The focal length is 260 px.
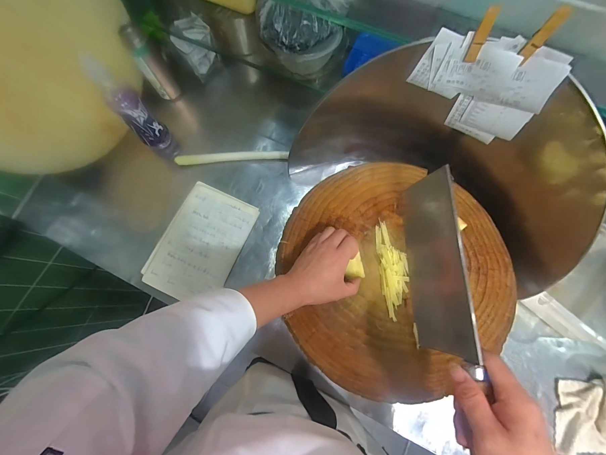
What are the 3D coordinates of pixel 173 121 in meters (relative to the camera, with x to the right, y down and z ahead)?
(-0.355, -0.291, 0.719)

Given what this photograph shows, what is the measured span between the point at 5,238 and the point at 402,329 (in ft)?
2.93

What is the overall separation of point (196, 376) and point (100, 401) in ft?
0.30

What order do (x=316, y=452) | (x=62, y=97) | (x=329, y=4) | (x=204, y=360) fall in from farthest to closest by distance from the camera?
(x=62, y=97) > (x=329, y=4) > (x=204, y=360) > (x=316, y=452)

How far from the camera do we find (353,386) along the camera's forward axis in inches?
16.46

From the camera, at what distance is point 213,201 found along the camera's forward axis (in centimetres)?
61.2

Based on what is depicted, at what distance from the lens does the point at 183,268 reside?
573mm

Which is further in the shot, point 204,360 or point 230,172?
point 230,172

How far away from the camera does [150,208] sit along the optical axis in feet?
1.95

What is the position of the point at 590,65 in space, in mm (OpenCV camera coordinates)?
(573, -322, 521)

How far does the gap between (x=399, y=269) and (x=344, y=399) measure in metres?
0.29

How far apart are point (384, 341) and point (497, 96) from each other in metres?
0.40

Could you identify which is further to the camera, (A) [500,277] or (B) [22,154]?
(B) [22,154]

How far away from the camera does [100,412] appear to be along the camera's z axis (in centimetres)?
20.1

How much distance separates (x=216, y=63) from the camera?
2.350 ft

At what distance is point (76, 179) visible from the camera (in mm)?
651

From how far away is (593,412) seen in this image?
48.0 cm

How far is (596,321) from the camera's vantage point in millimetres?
536

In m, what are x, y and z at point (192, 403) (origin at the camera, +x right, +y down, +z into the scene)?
(-0.121, 0.193, 0.287)

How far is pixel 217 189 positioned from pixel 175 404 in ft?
1.52

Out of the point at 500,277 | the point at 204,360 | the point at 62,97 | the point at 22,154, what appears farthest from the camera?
the point at 62,97

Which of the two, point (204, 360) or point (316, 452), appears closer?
point (316, 452)

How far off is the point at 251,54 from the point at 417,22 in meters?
0.44
